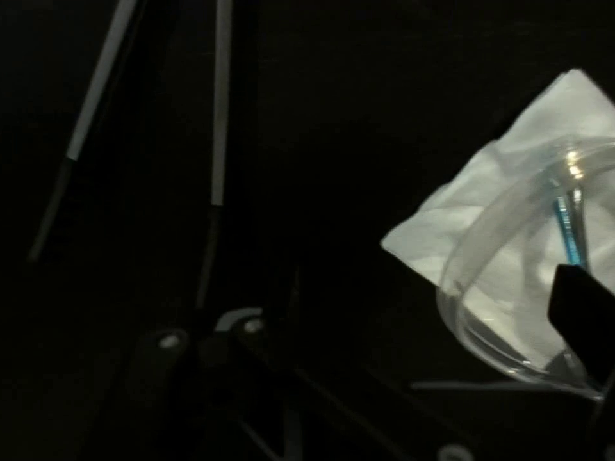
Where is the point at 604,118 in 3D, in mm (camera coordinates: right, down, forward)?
(178, -67, 273)

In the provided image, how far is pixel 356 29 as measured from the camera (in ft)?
0.875

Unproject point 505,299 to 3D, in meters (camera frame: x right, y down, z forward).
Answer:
(0.144, 0.051, 0.335)

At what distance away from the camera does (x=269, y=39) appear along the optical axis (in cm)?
27.5

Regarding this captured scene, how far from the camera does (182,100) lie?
30.1cm

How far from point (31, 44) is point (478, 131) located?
27.7 cm

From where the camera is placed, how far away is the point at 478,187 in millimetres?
310

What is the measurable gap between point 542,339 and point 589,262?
0.212 ft

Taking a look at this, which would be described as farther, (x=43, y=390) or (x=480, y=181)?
(x=43, y=390)

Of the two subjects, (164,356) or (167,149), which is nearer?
(164,356)

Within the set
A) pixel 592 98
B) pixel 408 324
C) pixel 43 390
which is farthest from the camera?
pixel 43 390

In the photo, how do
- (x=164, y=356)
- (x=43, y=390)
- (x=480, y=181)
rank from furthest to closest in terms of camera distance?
(x=43, y=390) > (x=480, y=181) > (x=164, y=356)

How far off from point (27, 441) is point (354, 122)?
513mm

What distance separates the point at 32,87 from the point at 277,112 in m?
0.156

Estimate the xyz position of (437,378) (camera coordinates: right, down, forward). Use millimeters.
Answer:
(118, 135, 420)

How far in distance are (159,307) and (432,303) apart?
228 mm

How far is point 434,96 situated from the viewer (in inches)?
11.11

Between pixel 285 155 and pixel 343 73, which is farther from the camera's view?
pixel 285 155

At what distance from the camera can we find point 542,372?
1.086 ft

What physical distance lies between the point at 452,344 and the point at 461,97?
214 millimetres

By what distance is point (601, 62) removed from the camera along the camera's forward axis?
0.856 ft

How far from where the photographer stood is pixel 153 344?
108mm

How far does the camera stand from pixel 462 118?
28.8cm
